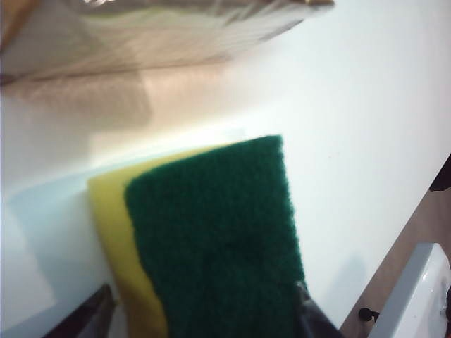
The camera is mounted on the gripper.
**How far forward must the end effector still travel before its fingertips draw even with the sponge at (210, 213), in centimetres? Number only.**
1.2

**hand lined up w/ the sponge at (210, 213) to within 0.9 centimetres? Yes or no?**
no

